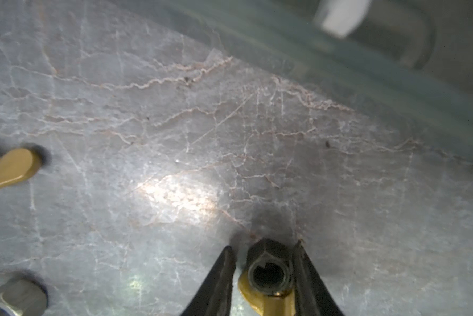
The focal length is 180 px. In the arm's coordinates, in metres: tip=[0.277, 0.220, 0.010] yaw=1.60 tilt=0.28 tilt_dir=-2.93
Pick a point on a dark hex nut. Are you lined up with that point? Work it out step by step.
Dark hex nut: at (269, 272)
Where the gripper would land: (259, 257)
Offset right in the picture ≈ 0.005 m
Offset up in the picture ≈ -0.004 m
Picture right, in the arm's axes = (cos(yaw), sin(yaw)) = (cos(1.60), sin(1.60)) = (-0.029, 1.000)
Picture up, in the arm's axes = (-sin(yaw), cos(yaw)) = (-1.000, -0.029)
Move = offset right × picture right + offset up × picture up = 0.005 × (-0.029, 1.000) + (-0.004) × (-1.000, -0.029) = (0.004, 0.005) m
Goal = tip + move = (0.277, 0.220) + (0.004, 0.005) = (0.281, 0.225) m
Distance to move = √(0.004² + 0.005²) = 0.006 m
Lined up (within 0.02 m)? 0.006 < 0.02, so yes
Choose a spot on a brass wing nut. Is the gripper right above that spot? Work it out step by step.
Brass wing nut: at (275, 307)
Where the gripper would land: (259, 257)
Offset right in the picture ≈ 0.008 m
Offset up in the picture ≈ -0.017 m
Picture right, in the arm's axes = (cos(yaw), sin(yaw)) = (cos(1.60), sin(1.60)) = (-0.029, 1.000)
Picture up, in the arm's axes = (-sin(yaw), cos(yaw)) = (-1.000, -0.029)
Move = offset right × picture right + offset up × picture up = 0.008 × (-0.029, 1.000) + (-0.017) × (-1.000, -0.029) = (0.017, 0.008) m
Goal = tip + move = (0.277, 0.220) + (0.017, 0.008) = (0.294, 0.228) m
Distance to move = √(0.017² + 0.008²) = 0.019 m
Lined up (within 0.02 m)? 0.019 < 0.02, so yes
